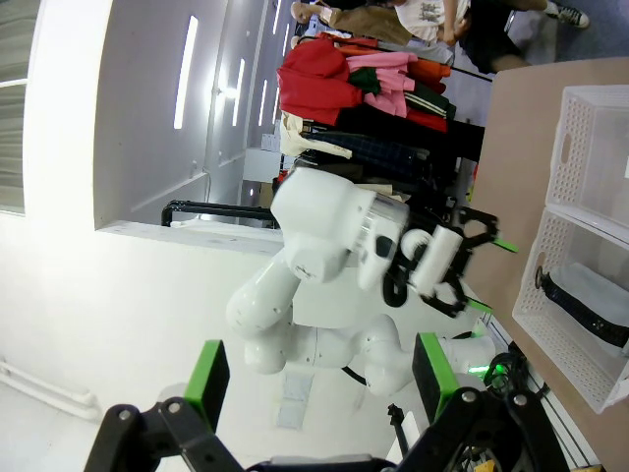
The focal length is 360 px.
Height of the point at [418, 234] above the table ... 34 cm
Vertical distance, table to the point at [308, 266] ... 46 cm
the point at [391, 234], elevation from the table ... 37 cm
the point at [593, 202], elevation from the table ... 0 cm
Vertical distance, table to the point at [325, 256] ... 44 cm
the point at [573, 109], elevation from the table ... 5 cm
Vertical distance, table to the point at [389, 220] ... 37 cm
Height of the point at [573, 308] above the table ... 10 cm
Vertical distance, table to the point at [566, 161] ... 5 cm
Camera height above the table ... 48 cm
